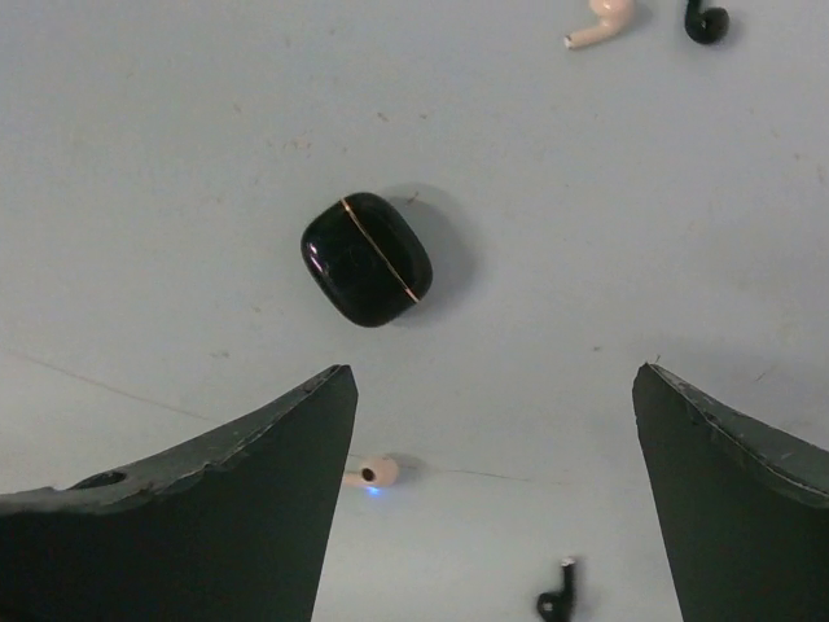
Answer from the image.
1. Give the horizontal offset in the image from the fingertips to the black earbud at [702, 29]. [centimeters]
About 9.0 cm to the right, I think.
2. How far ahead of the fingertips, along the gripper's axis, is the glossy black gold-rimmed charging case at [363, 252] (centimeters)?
Close to 8.0 cm.
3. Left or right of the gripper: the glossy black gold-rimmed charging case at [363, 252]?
Left, I think.
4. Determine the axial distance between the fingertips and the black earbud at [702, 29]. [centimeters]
The black earbud at [702, 29] is 16.6 cm ahead.
